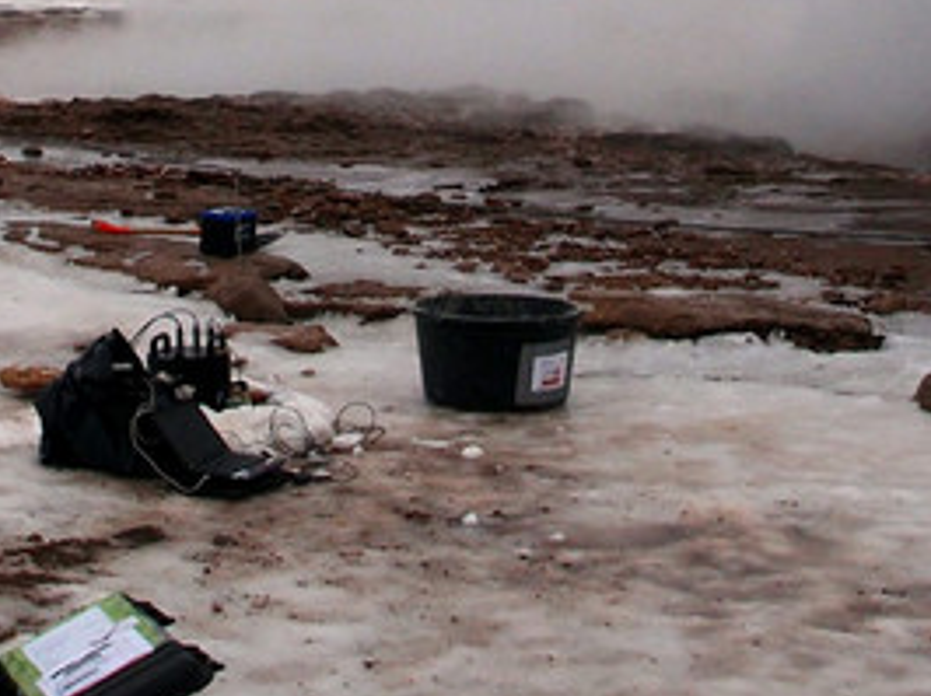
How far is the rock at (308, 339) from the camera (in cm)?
962.9
